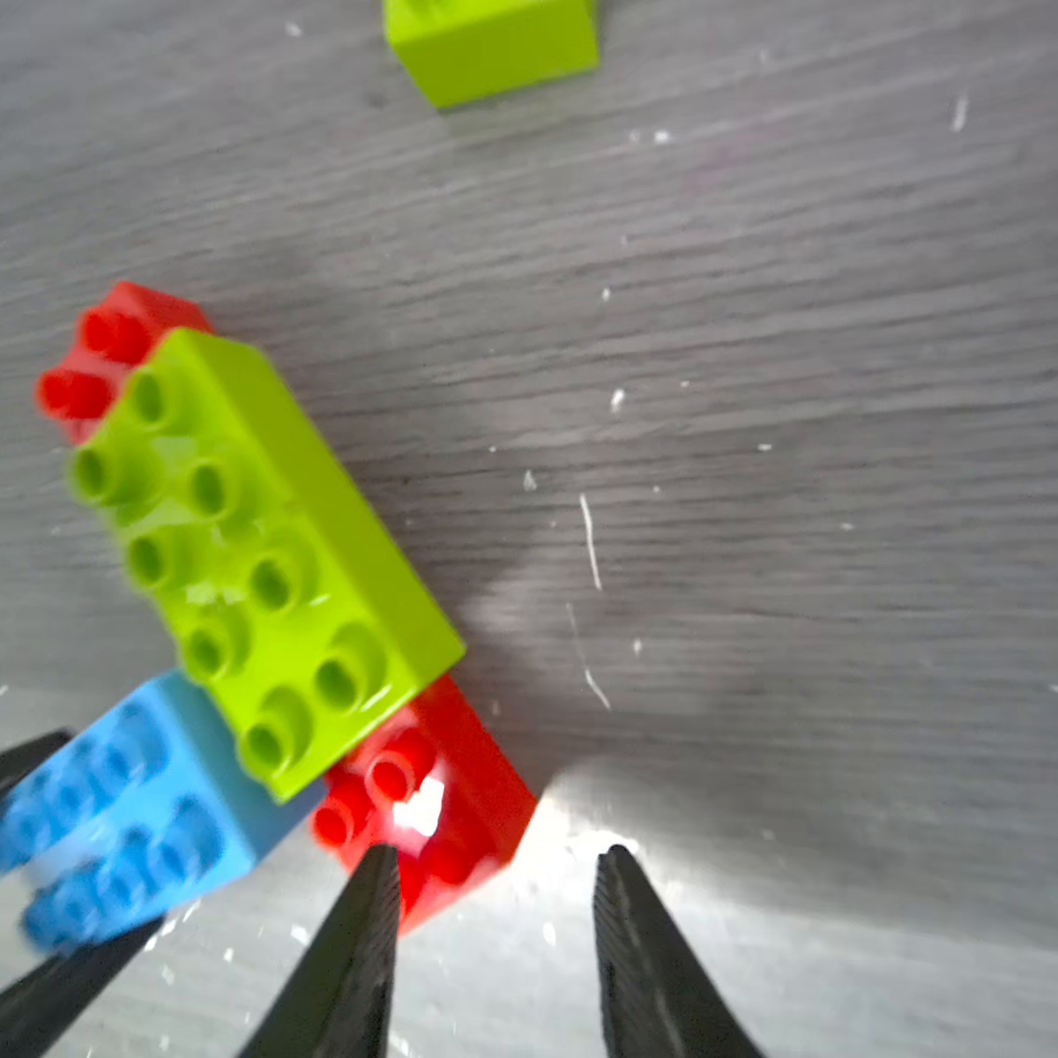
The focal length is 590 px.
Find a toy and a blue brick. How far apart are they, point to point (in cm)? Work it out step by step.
Toy: at (311, 629), depth: about 9.2 cm
Blue brick: at (141, 821), depth: about 10.2 cm
Gap across the image: about 4.6 cm
Depth gap = 10.2 - 9.2 = 1.0 cm
Distance = sqrt(gap across the image^2 + depth gap^2) = sqrt(4.6^2 + 1.0^2) = 4.7 cm
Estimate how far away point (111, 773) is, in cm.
9.9
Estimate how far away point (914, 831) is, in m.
0.100
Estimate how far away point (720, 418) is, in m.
0.103
